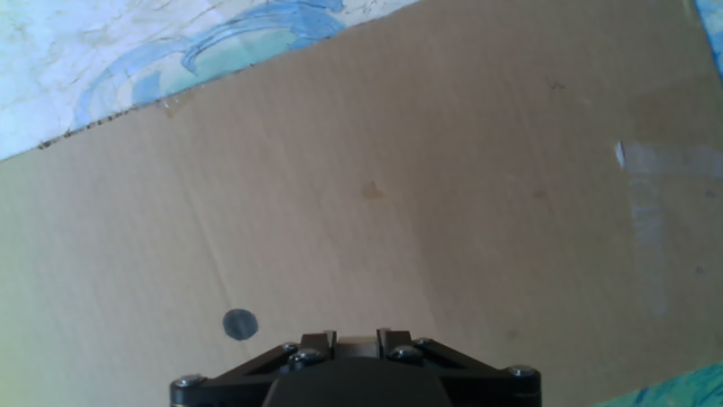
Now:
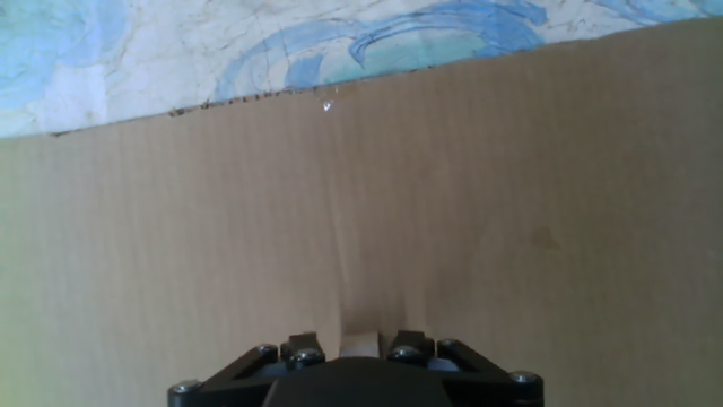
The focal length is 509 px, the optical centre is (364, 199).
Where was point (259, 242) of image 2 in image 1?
[137, 241]
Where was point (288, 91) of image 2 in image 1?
[135, 107]
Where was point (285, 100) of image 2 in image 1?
[133, 116]
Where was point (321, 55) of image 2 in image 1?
[158, 72]
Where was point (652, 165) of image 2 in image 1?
[450, 115]
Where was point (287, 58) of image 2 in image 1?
[130, 79]
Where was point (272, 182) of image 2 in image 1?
[138, 188]
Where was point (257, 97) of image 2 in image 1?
[109, 119]
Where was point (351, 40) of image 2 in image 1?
[182, 53]
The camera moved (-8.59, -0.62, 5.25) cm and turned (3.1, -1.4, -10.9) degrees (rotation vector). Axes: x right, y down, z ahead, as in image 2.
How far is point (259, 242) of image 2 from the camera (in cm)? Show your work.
Match in image 1: (137, 241)
Lens distortion: small
Without the rotation = (137, 241) rotated by (-3.1, 1.4, 10.9) degrees = (145, 226)
Shift in x = 145 − 259 = -114 px
Pixels from centre = 145 − 364 = -219 px
Depth = (focal length × move right − pixels from centre × move ahead) / shift = (509 × (-8.59) − (-219) × 5.25) / (-114) = (-4372.31 − (-1149.75)) / (-114) = -3222.56 / (-114) = 28.3 cm
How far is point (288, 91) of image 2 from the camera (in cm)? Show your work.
Match in image 1: (135, 107)
Lens distortion: small
Without the rotation = (135, 107) rotated by (-3.1, 1.4, 10.9) degrees = (170, 96)
Shift in x = 170 − 288 = -118 px
Pixels from centre = 170 − 364 = -194 px
Depth = (focal length × move right − pixels from centre × move ahead) / shift = (509 × (-8.59) − (-194) × 5.25) / (-118) = (-4372.31 − (-1018.5)) / (-118) = -3353.81 / (-118) = 28.4 cm
